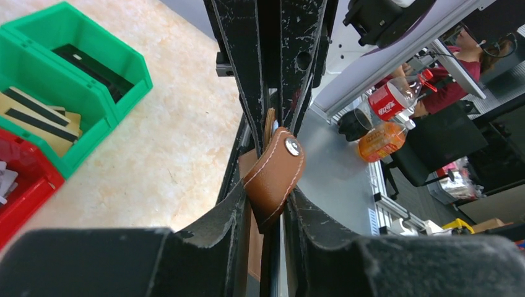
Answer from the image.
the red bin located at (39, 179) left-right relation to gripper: Left.
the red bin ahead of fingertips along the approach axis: 98 mm.
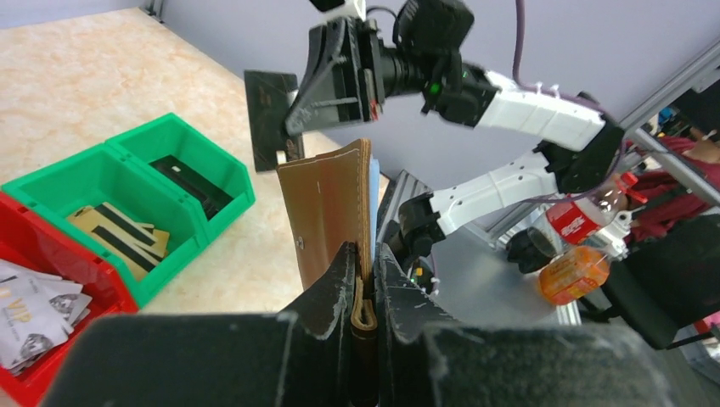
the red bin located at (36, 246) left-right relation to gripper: Left.
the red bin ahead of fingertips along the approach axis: 131 mm.
